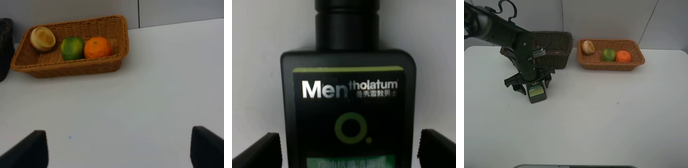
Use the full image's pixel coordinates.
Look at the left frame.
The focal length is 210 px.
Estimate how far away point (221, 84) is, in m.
0.48
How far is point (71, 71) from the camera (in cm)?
54.4
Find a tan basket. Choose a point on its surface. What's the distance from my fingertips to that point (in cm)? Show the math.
Where the fingertips would meet: at (119, 139), depth ≈ 12.0 cm
Tan basket: at (70, 68), depth ≈ 52.7 cm
Forward = object depth − fingertip depth = 52.7 − 12.0 = 40.7 cm
Right of the fingertips ≈ -10.8 cm
Down from the fingertips ≈ -7.3 cm
Distance = √(forward² + right² + down²) = √(40.7² + (-10.8)² + (-7.3)²) = 42.7 cm
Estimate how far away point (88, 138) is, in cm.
43.2
